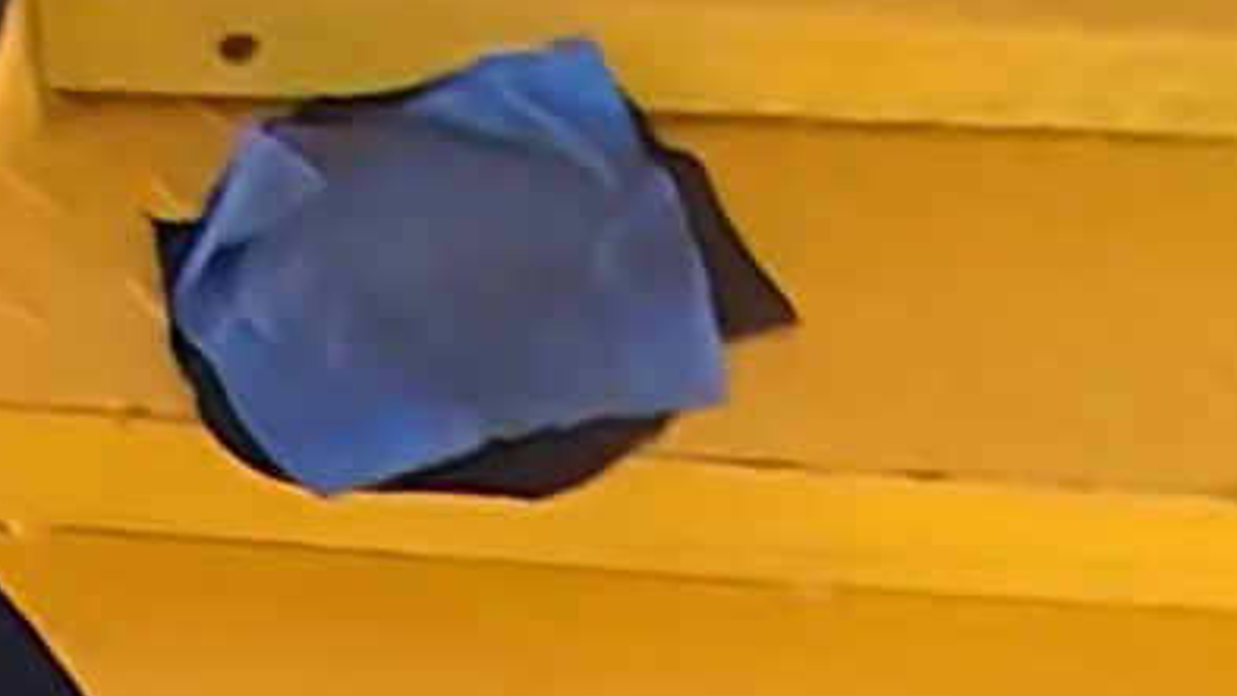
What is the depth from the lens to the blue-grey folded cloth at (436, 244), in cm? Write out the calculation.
Edges: (161, 285), (780, 289)
Actual size across the view ≈ 17.3 cm
Size in the image = √((780 - 161)² + (289 - 285)²) = 619 px
Focal length ≈ 2250 px
Depth = focal length · actual size / size in the image = 2250 · 17.3 / 619 = 62.9 cm
